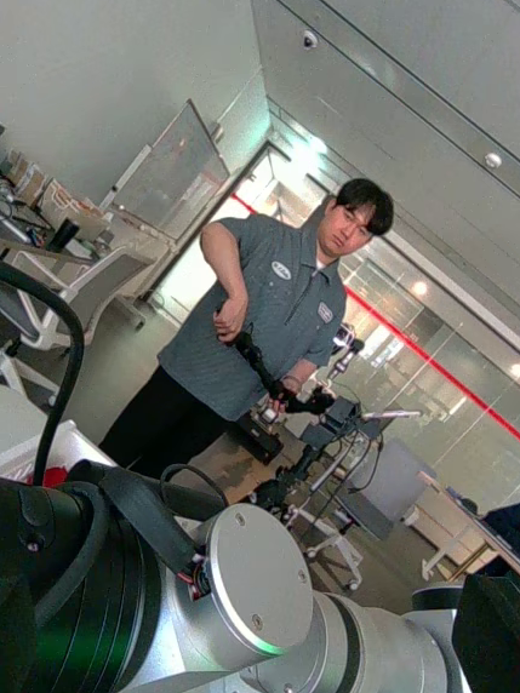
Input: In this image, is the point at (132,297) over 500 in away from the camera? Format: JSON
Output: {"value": false}
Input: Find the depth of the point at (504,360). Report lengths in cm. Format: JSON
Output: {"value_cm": 516.4}
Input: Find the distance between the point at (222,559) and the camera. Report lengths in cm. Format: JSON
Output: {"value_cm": 19.7}
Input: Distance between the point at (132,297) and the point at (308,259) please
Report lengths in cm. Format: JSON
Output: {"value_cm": 432.0}
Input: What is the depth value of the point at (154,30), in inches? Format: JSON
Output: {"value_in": 115.7}
